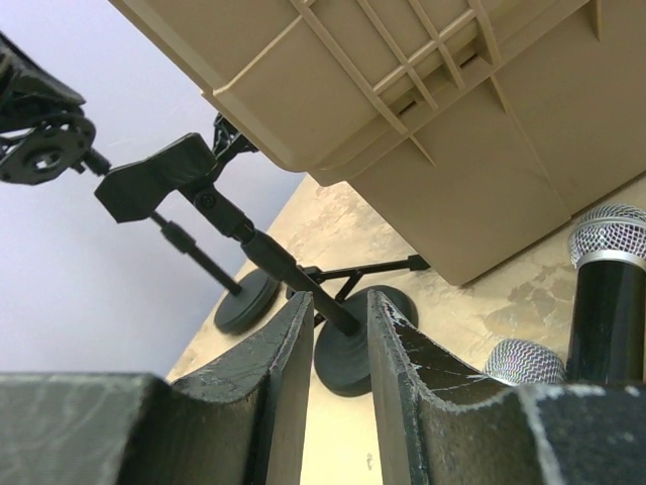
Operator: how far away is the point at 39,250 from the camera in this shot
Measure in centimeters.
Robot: 63.3 centimeters.
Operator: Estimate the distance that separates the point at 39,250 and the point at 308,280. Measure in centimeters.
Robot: 47.3 centimeters.
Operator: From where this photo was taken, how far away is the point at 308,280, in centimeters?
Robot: 36.5 centimeters.
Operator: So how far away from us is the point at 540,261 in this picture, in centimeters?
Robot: 32.6 centimeters.
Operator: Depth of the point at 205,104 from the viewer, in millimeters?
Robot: 790 millimeters.
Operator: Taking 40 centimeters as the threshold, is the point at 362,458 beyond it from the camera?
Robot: No.
